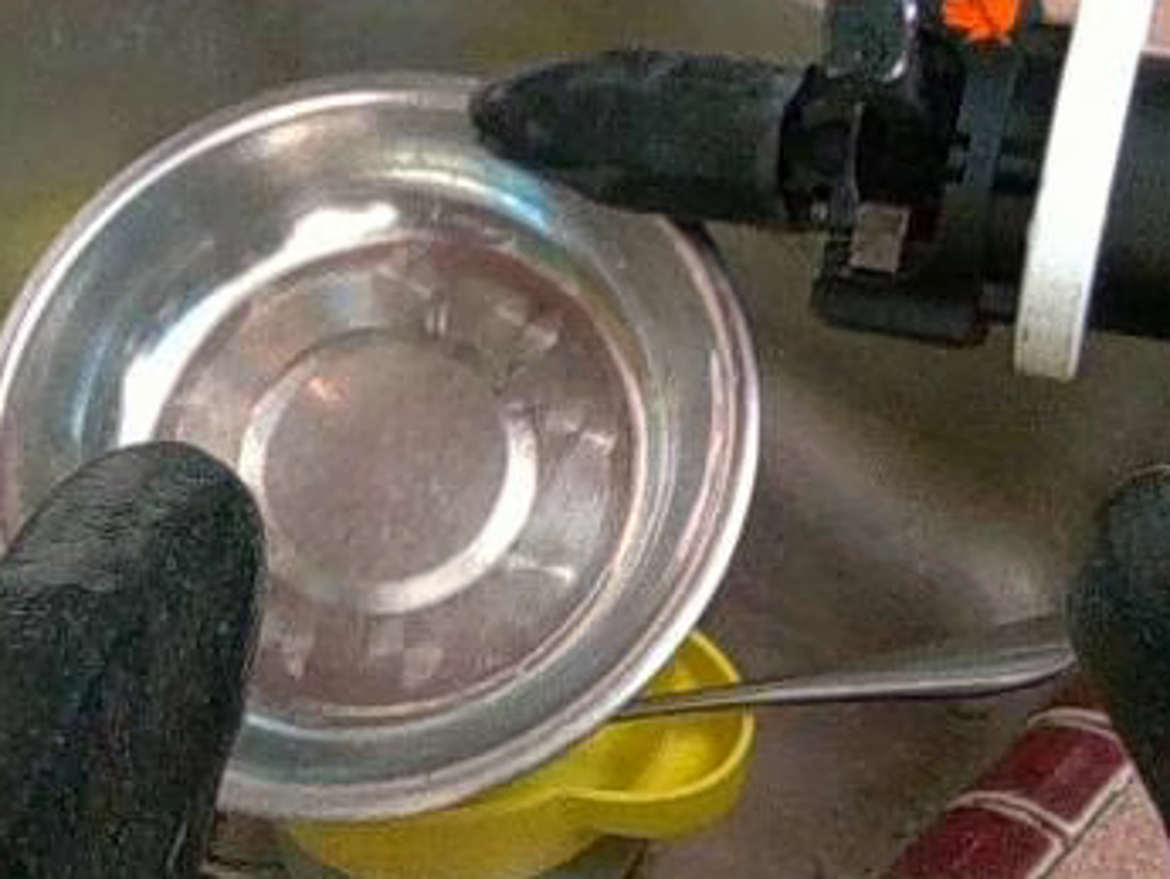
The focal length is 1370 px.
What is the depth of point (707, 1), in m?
0.402
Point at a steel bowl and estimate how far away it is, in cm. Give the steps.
Pixel: (473, 381)
Endpoints: (125, 175), (633, 698)
Apparent size = sqrt((633 - 125)^2 + (698 - 175)^2) = 729 px
Physical size ≈ 13.4 cm
Distance from the camera = focal length * physical size / apparent size = 1370 * 13.4 / 729 = 25.2 cm
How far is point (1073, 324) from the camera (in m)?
0.214
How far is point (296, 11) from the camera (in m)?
0.403
